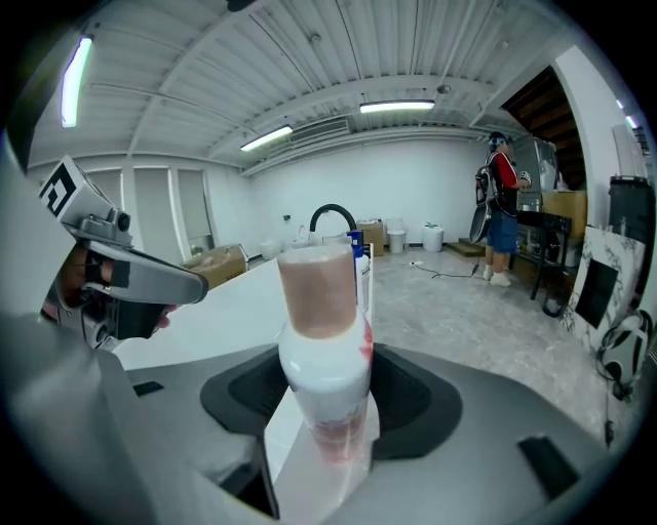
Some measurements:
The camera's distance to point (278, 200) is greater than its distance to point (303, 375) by 3.8 m.
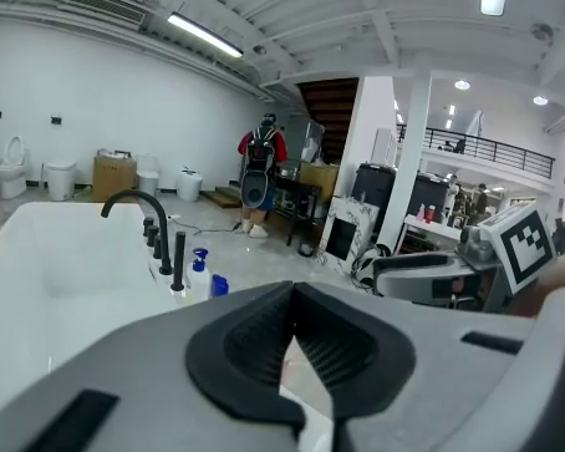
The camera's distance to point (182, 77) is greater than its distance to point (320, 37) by 0.8 m.
